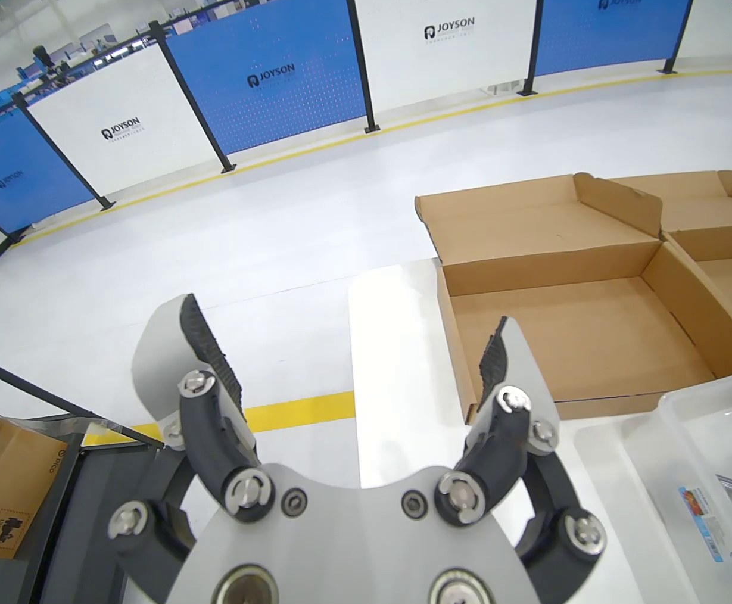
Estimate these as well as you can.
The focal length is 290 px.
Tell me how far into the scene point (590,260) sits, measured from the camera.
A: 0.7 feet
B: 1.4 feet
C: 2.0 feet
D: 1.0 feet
B: 1.4 feet

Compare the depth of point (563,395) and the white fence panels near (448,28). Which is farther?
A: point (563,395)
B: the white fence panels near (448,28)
B: the white fence panels near (448,28)

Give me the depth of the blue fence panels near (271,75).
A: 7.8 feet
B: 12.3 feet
A: 7.8 feet

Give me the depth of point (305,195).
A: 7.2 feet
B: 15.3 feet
A: 7.2 feet

